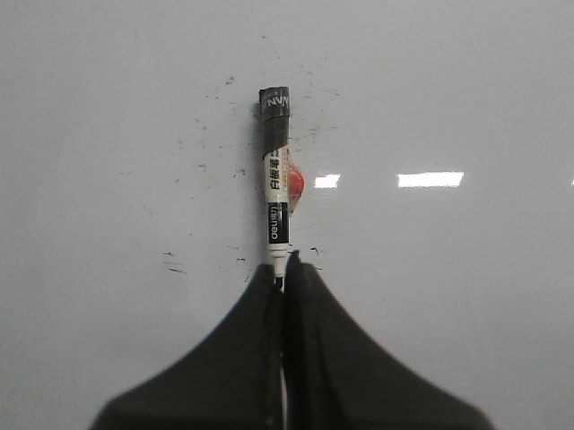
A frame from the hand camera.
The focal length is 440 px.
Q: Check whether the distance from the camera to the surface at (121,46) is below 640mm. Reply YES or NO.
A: YES
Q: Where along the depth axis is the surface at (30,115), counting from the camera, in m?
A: Somewhere near 0.327m.
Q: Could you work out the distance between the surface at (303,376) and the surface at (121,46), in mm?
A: They're about 313mm apart.
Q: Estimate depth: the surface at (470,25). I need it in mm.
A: Somewhere near 330mm.
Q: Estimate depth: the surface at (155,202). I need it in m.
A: Maybe 0.325m.
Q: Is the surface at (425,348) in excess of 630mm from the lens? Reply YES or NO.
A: NO
